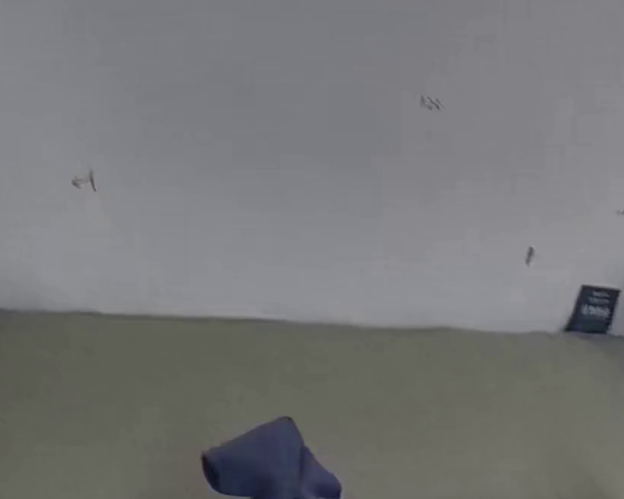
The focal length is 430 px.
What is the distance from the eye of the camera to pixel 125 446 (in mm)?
499

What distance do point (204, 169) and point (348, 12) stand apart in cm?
38.6

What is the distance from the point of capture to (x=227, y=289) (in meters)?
0.867

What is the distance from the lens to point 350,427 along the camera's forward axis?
1.988ft

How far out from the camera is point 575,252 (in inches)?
37.80

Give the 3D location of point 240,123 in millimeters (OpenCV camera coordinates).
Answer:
(-124, -230, 751)

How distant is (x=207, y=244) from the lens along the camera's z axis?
0.827 metres

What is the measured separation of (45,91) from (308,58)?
47.8cm

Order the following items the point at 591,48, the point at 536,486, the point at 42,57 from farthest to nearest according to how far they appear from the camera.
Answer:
the point at 591,48 > the point at 42,57 > the point at 536,486

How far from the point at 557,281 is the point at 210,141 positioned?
87.4cm

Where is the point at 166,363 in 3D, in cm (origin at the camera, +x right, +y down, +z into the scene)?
(-24.9, 19.2, 68.9)

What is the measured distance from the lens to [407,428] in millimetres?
618

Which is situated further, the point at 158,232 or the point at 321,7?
the point at 158,232

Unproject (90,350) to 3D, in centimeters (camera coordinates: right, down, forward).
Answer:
(-39.5, 17.1, 68.2)

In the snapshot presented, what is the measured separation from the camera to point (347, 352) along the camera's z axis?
79.6 centimetres

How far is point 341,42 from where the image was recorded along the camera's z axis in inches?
28.41

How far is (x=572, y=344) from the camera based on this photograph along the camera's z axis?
961 mm

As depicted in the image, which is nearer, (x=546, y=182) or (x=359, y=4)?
(x=359, y=4)

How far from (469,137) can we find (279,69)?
15.32 inches

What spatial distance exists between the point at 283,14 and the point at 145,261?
535mm

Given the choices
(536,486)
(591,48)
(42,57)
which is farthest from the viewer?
(591,48)

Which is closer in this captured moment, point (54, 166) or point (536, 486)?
point (536, 486)

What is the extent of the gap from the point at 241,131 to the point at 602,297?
1.025 metres
